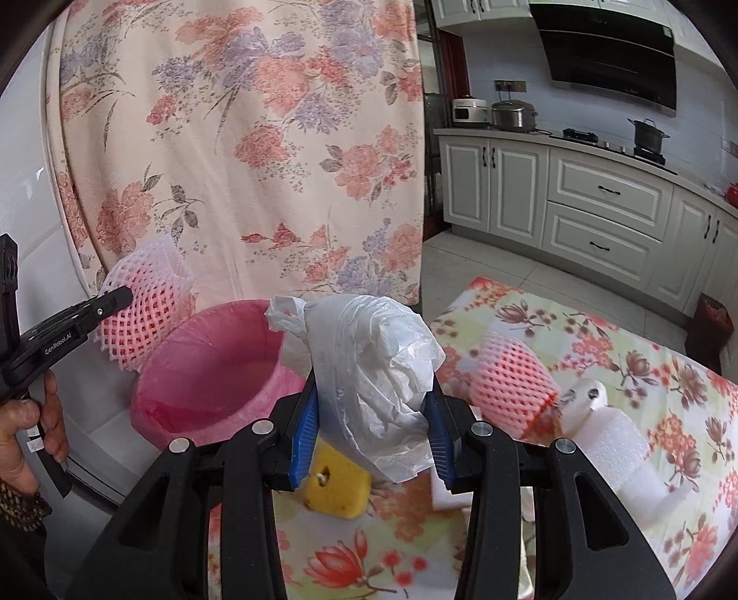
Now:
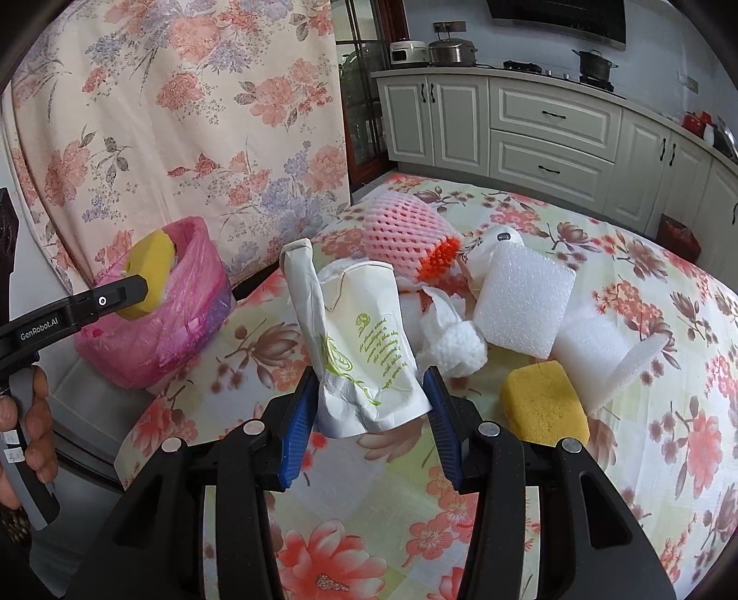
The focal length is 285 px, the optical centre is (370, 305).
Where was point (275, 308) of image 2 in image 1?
hidden
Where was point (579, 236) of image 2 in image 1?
[643, 367]
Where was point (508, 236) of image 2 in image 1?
[596, 392]
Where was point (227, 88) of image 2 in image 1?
[313, 151]
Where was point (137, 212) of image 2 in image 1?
[205, 275]
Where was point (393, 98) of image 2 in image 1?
[453, 158]
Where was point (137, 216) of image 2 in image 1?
[204, 280]
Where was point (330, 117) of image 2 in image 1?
[411, 193]
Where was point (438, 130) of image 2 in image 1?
[496, 196]
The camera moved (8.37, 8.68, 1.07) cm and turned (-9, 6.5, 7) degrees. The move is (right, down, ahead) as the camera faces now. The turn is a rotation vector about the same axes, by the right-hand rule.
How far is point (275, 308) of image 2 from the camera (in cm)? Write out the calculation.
Match in image 1: hidden, so can't triangulate
Depth ≈ 29.1 cm
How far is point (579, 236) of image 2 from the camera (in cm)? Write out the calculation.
Match in image 1: (643, 367)
Lens distortion: too large to triangulate
Depth ≈ 28.7 cm
